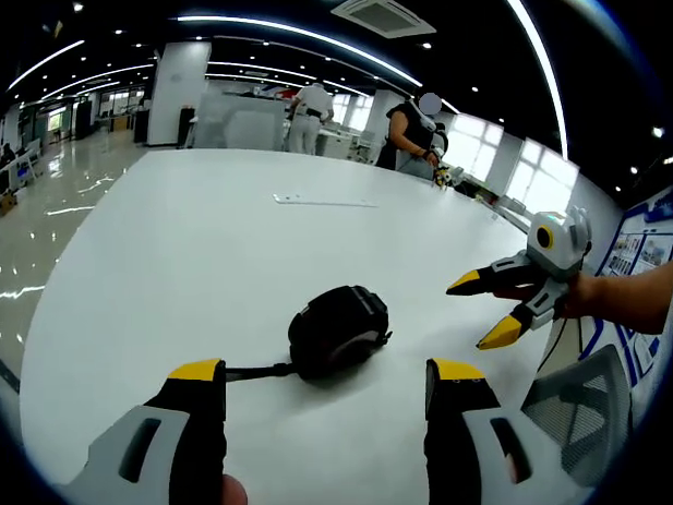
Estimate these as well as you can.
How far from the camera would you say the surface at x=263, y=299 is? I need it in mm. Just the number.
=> 268
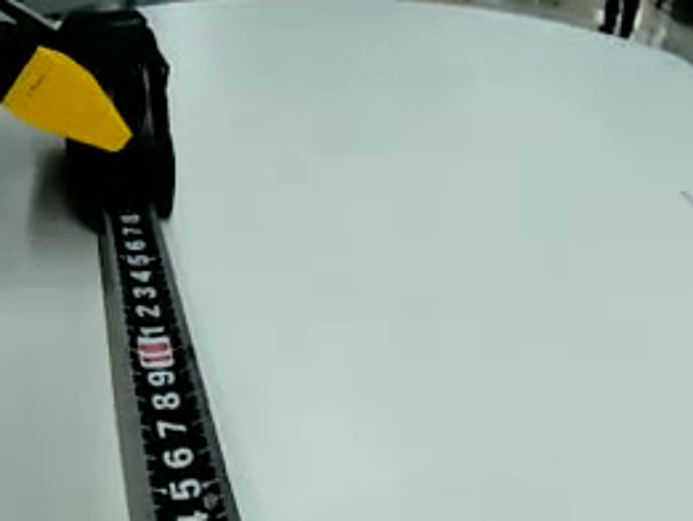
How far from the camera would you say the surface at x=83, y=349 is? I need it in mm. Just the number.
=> 179
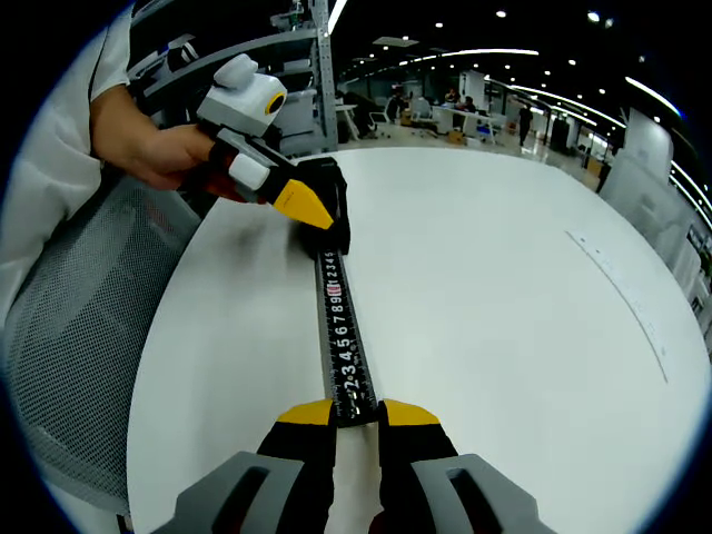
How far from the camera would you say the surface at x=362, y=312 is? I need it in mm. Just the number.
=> 179
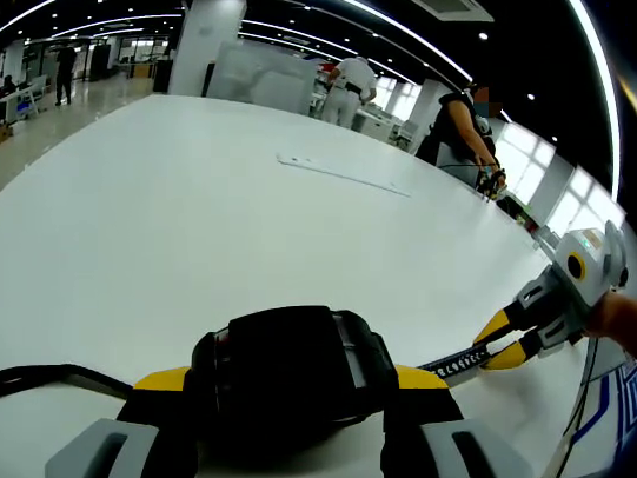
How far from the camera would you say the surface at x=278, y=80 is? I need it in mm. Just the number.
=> 914
